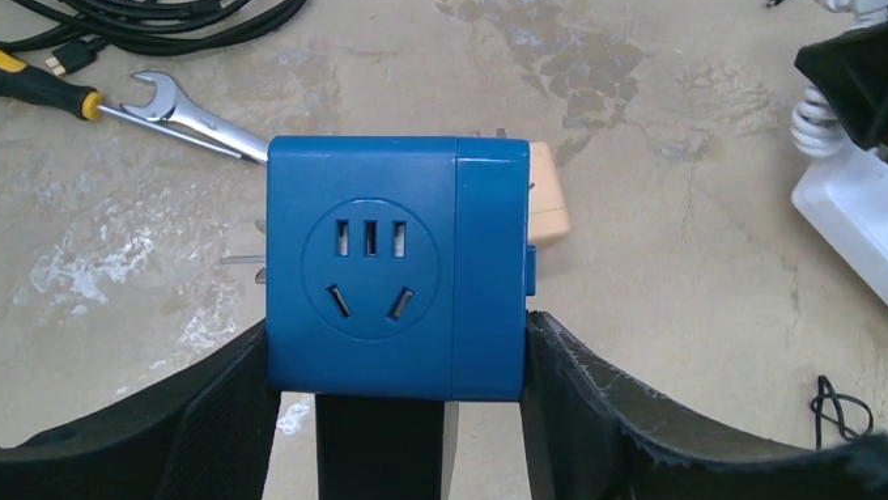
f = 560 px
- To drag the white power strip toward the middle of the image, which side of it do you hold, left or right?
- left
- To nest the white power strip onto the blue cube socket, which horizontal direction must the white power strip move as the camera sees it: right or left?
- left
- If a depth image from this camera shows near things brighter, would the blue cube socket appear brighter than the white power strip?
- yes
